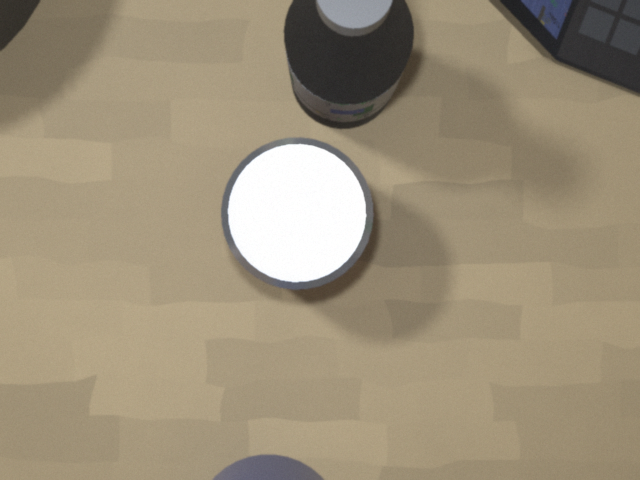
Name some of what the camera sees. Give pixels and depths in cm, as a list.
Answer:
- can (297,213): 57.8 cm

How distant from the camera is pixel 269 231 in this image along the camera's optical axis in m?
0.578

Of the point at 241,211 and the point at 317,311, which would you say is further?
the point at 317,311

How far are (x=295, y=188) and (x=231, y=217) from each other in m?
0.034

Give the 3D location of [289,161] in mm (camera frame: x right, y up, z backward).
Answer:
(-15, 38, -579)

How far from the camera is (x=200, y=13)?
689mm

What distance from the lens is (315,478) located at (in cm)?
66.5

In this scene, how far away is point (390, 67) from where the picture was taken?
21.19 inches

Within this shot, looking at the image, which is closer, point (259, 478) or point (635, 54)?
point (259, 478)

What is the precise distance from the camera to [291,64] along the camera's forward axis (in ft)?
1.809

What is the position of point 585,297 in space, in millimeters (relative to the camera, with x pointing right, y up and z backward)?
(152, -33, -688)

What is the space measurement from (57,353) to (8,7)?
0.641ft

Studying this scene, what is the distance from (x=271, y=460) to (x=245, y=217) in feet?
0.526

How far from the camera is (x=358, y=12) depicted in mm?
458

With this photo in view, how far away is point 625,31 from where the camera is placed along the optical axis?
0.676m

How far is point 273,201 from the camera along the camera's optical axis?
0.578 m

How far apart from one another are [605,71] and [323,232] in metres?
0.209

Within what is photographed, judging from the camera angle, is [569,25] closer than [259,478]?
No
